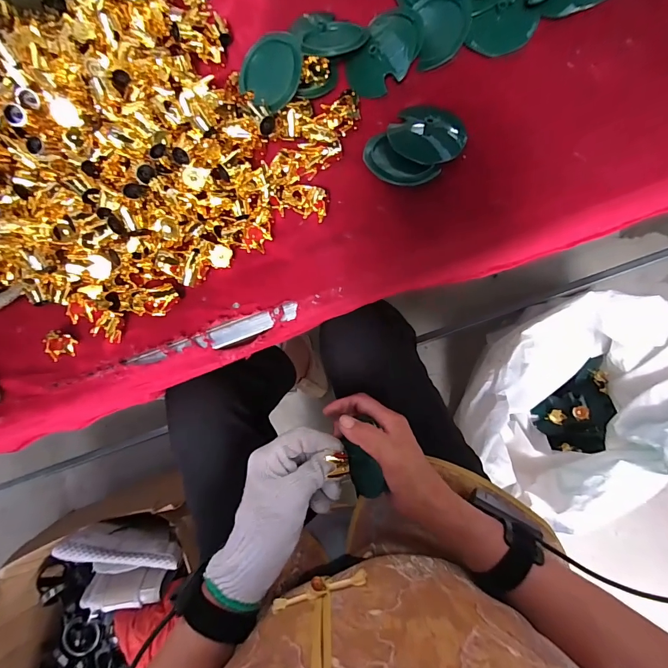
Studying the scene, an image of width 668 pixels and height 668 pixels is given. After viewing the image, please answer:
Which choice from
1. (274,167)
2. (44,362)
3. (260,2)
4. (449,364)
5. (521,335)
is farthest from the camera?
(449,364)

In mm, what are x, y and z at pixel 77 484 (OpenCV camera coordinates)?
(-877, 515, 1264)

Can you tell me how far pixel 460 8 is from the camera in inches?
14.18

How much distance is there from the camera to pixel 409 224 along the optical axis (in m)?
0.365

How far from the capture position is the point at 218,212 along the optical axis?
382 millimetres

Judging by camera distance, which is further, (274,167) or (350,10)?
(350,10)

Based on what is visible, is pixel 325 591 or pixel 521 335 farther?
pixel 521 335

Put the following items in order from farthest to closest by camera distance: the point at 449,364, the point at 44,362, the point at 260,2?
the point at 449,364 → the point at 260,2 → the point at 44,362

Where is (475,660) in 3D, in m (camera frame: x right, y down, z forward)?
(0.082, 0.190, 0.215)

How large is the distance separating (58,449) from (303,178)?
1.458 m

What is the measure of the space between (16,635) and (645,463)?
133.4cm

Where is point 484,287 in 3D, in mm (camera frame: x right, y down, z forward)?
(443, -137, 1088)

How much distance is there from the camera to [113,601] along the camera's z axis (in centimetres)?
68.5

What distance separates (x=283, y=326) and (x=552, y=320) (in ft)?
1.560

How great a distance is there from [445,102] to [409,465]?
1.199 ft

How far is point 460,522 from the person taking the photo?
0.320m

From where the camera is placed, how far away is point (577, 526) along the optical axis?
0.589 meters

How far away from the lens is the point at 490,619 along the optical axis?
0.809ft

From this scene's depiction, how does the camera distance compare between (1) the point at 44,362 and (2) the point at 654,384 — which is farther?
(2) the point at 654,384

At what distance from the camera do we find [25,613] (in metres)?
0.852

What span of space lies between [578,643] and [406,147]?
1.486 feet

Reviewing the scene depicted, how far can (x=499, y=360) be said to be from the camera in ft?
2.050

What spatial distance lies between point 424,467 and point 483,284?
33.94 inches
